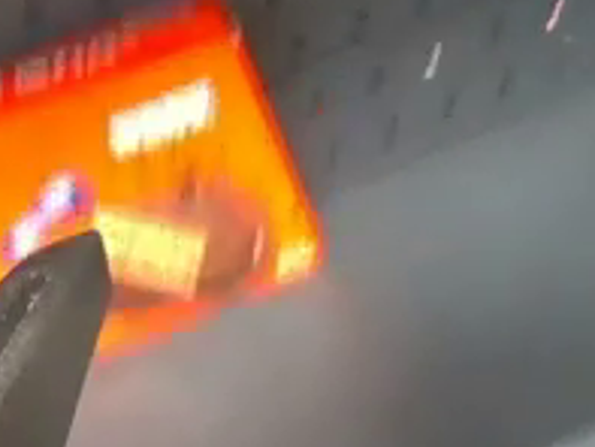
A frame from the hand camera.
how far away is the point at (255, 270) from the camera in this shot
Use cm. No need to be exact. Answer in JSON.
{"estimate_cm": 36}
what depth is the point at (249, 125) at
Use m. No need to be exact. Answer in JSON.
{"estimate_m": 0.33}
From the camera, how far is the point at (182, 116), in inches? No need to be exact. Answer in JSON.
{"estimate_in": 12}
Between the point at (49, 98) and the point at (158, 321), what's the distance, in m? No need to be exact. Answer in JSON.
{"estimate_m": 0.09}
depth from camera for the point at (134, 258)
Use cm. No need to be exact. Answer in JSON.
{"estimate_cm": 34}
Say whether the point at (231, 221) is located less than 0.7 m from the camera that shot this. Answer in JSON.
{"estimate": true}
